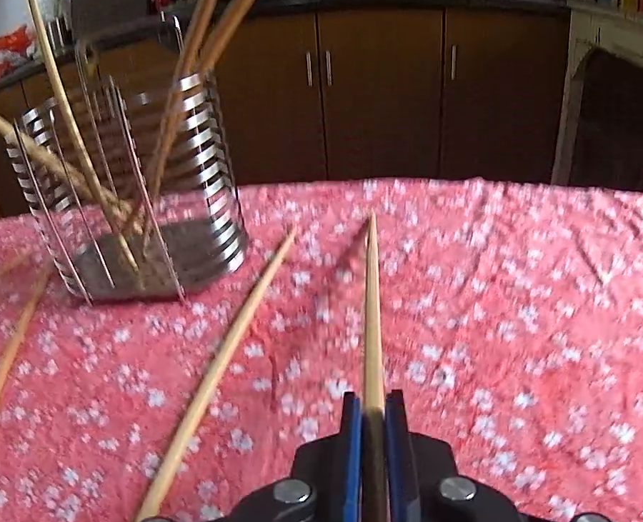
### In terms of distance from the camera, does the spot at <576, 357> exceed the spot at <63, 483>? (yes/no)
yes

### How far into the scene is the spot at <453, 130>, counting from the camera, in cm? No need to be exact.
about 132cm

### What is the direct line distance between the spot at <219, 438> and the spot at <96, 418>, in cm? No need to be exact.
about 7cm

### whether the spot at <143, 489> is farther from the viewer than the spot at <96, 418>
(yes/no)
no

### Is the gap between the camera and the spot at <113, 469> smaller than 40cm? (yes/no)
yes

